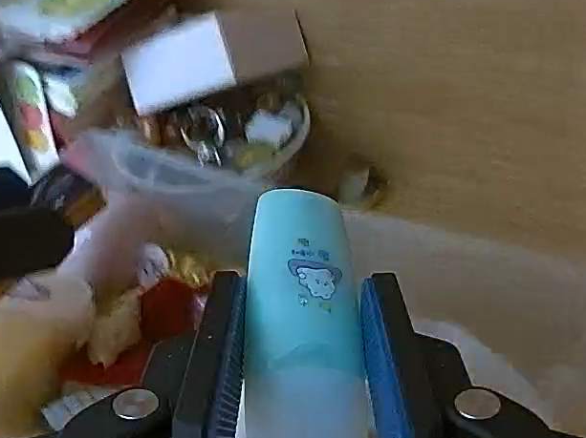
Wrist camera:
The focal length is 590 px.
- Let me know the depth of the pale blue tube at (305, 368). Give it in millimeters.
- 107 millimeters
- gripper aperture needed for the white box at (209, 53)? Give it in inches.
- 1.4 inches
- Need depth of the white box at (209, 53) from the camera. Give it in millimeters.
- 276 millimeters
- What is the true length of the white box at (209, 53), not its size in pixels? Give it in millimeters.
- 98 millimeters
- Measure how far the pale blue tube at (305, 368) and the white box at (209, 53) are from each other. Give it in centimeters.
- 19.5 centimeters
